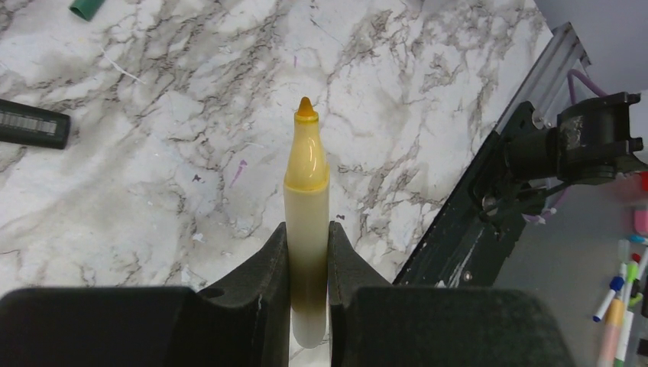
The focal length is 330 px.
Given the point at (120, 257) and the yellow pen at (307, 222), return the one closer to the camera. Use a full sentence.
Weighing the point at (120, 257) against the yellow pen at (307, 222) for camera distance, the nearer is the yellow pen at (307, 222).
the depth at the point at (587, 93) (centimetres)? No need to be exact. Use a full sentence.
From the viewpoint of this photo, the point at (587, 93) is 58 centimetres away.
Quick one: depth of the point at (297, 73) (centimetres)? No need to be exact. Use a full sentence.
From the lens, the point at (297, 73) is about 32 centimetres away.
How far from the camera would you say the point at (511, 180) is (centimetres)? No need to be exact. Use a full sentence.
The point at (511, 180) sits 44 centimetres from the camera.
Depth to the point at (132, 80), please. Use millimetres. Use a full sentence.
The depth of the point at (132, 80) is 248 millimetres.
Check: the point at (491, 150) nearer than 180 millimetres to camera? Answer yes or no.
No
